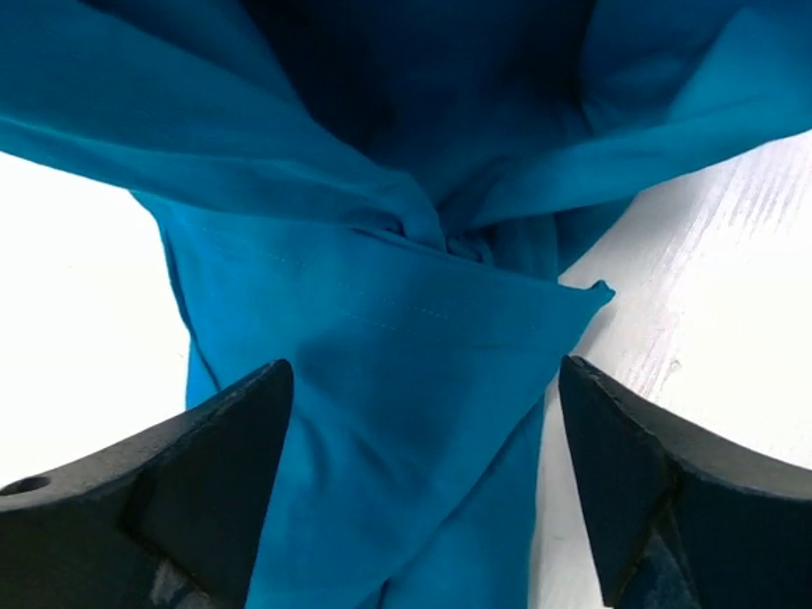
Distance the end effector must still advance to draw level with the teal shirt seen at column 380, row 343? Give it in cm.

0.6 cm

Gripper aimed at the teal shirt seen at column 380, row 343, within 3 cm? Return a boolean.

True

